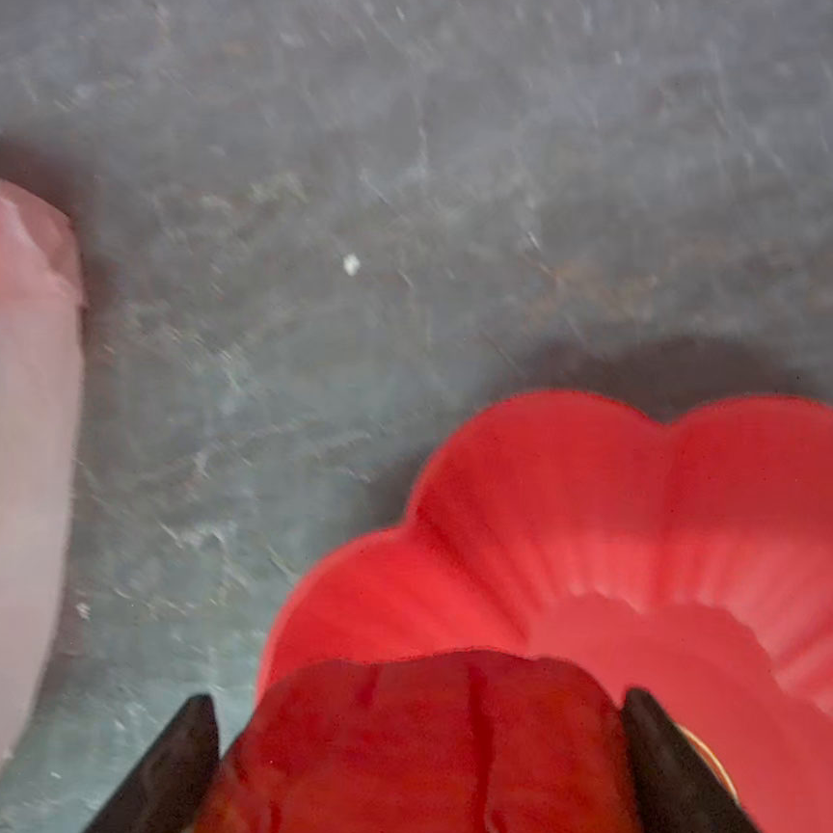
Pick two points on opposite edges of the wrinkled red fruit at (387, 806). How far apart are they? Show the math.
Real size ≈ 5.3 cm
Opposite edges: (205, 806), (635, 806)
Apparent size = 635 - 205 = 430 px
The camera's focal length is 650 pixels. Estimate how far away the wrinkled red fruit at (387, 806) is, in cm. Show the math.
Depth = focal length × real size / apparent size = 650 × 5.3 / 430 = 8.0 cm
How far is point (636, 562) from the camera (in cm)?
22.9
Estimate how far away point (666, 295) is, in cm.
26.2
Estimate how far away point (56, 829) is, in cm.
25.7
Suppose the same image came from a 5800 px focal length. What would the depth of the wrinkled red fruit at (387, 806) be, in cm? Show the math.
Depth = focal length × real size / apparent size = 5800 × 5.3 / 430 = 71.5 cm
